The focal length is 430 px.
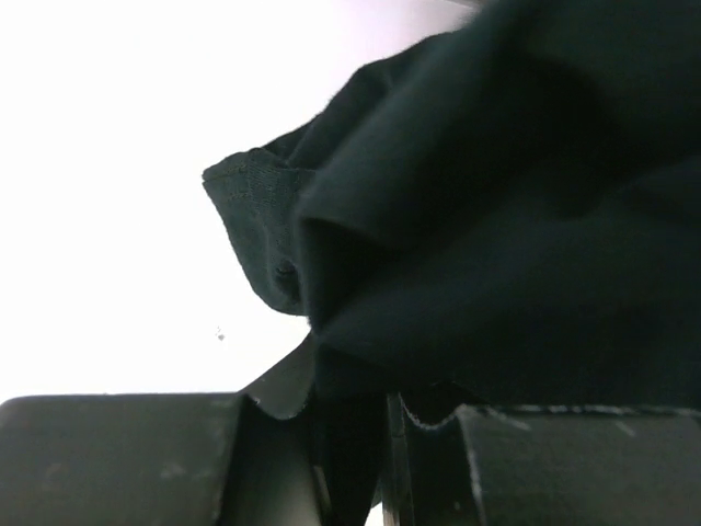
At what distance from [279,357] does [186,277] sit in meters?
0.078

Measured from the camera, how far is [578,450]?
3.1 centimetres

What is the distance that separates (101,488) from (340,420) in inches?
2.31

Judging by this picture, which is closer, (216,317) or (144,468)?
(144,468)

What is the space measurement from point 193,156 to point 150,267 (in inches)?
2.38

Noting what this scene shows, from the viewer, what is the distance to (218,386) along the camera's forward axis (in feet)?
0.825

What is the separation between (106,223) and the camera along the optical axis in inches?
7.96

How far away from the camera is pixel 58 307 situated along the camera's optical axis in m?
0.202

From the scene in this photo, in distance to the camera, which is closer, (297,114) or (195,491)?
(195,491)

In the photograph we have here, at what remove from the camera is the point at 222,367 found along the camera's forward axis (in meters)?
0.250

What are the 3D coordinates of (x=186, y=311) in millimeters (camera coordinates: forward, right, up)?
(231, -92, -26)

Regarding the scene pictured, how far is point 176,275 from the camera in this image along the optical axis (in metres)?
0.223

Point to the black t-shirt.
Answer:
(504, 219)

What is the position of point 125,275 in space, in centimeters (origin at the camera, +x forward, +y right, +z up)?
(21.1, -11.5, -0.6)

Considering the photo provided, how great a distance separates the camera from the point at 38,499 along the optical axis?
3.0cm

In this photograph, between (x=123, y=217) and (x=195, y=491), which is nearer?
(x=195, y=491)

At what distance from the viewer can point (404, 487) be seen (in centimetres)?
6.2
